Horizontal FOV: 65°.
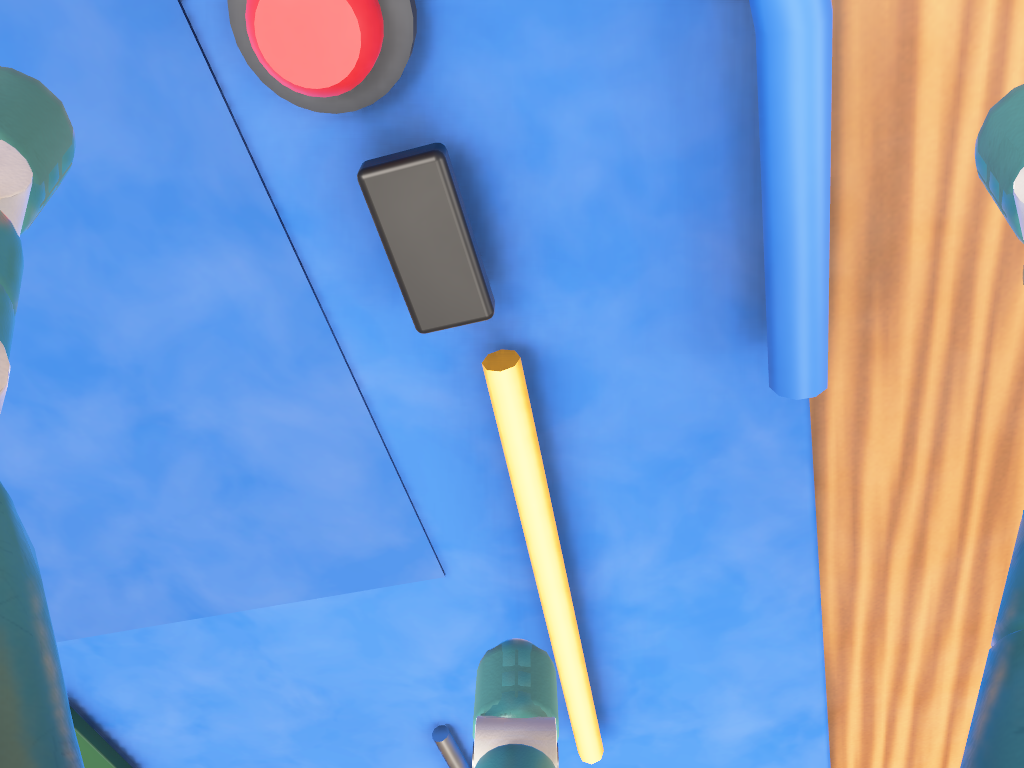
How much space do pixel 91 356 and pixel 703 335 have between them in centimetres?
23.0

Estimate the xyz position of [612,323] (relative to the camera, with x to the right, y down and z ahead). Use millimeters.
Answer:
(37, -22, 292)

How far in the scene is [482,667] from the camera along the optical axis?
6.99 inches

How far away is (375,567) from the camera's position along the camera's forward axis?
369 millimetres

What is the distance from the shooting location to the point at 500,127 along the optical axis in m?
0.251

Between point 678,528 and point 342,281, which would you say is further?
point 678,528

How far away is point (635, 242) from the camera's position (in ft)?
0.896

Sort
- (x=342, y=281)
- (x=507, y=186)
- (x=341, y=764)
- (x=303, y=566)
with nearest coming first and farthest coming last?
(x=507, y=186) → (x=342, y=281) → (x=303, y=566) → (x=341, y=764)

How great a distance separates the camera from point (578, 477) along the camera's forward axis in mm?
337

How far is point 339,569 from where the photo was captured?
0.370 m

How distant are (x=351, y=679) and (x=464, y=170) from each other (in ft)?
0.945

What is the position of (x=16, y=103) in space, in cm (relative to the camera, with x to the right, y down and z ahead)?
(-6.3, -3.6, 10.1)

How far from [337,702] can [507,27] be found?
14.05 inches

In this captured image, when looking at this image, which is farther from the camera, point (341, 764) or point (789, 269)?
point (341, 764)

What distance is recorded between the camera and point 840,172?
268 mm

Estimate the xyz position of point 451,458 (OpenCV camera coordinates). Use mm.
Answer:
(-25, 31, 331)

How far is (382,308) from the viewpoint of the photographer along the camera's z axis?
29.0cm

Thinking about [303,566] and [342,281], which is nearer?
[342,281]

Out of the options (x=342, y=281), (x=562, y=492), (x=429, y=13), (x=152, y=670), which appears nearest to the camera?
(x=429, y=13)

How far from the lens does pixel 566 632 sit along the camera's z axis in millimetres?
364

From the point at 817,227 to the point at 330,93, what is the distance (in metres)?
0.146

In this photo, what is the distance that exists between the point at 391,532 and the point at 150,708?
20.5 centimetres

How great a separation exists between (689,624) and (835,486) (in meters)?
0.101
